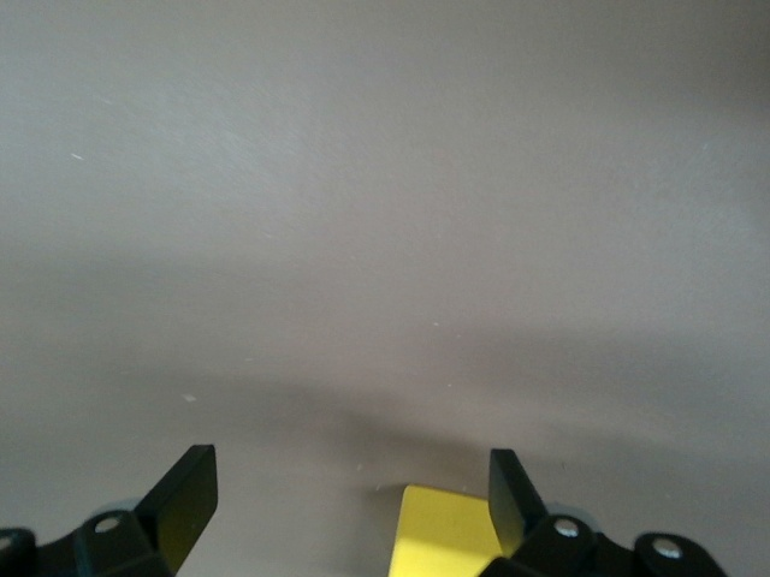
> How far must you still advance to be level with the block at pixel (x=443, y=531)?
40mm
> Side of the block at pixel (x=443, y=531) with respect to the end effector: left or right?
right
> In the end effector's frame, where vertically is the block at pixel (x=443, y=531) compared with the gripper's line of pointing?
down 55mm
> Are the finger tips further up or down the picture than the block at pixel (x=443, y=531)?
up
